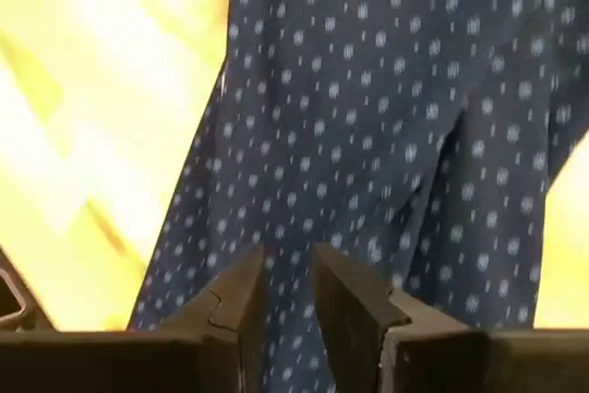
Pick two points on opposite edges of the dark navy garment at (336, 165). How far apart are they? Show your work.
Real span ~ 18.1 cm
Edge pixels: (201, 123), (541, 230)
Apparent span = sqrt((541 - 201)**2 + (230 - 123)**2) = 356 px
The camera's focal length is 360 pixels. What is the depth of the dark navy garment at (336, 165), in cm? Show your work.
Distance = focal length * real span / apparent span = 360 * 18.1 / 356 = 18.3 cm
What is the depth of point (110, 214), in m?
0.245
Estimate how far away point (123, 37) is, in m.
0.242
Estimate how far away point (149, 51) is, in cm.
23.4
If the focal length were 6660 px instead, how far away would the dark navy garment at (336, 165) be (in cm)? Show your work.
Distance = focal length * real span / apparent span = 6660 * 18.1 / 356 = 338.6 cm
